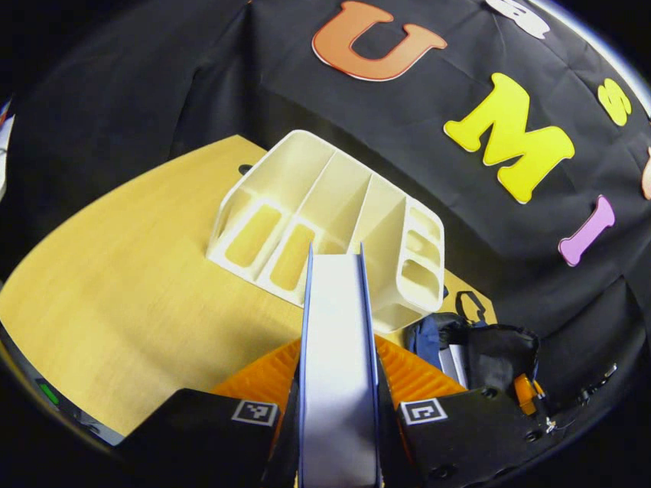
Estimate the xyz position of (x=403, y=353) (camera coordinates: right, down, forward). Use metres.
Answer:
(0.041, 0.067, 0.113)

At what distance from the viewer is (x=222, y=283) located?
12.69 inches

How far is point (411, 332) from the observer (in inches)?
16.24

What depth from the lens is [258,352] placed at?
0.28 metres

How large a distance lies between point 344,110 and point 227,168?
0.33 meters

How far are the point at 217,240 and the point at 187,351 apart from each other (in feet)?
0.63

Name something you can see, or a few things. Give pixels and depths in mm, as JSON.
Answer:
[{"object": "bag", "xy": [450, 339], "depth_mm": 422}, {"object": "thin book", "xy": [333, 320], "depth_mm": 124}, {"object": "cream bookshelf", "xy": [327, 197], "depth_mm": 465}]

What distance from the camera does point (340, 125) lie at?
21.93 inches

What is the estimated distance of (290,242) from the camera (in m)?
0.44

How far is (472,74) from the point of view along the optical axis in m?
0.38

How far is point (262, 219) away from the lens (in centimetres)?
43.7

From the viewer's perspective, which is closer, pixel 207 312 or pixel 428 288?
pixel 207 312

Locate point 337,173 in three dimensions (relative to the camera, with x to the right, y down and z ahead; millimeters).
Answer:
(22, -149, 430)

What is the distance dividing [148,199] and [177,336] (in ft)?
0.87

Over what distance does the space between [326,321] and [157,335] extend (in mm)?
240

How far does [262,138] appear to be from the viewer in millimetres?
625

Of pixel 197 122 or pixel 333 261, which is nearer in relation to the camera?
pixel 333 261
